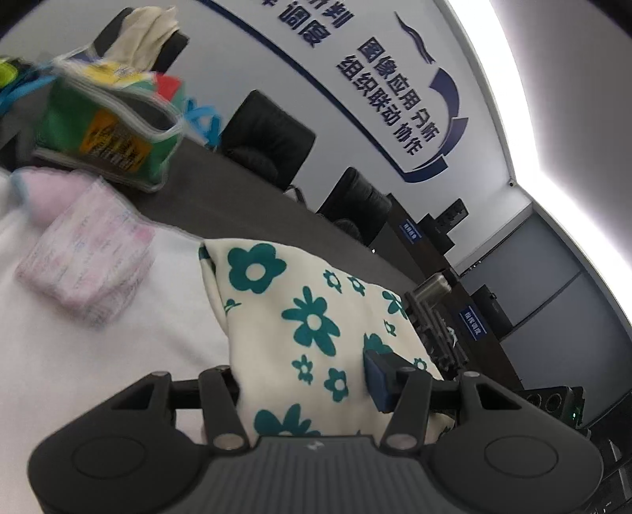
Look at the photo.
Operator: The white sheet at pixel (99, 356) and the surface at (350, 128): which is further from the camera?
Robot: The more distant is the surface at (350, 128).
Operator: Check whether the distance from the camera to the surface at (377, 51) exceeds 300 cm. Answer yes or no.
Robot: No
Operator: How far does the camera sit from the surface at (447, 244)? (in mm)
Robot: The depth is 2929 mm.
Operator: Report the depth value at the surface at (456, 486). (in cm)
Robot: It's about 4.4 cm away.
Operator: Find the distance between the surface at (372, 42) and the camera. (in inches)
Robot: Depth: 70.2 in.
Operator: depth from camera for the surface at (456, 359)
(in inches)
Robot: It's about 32.7 in away.
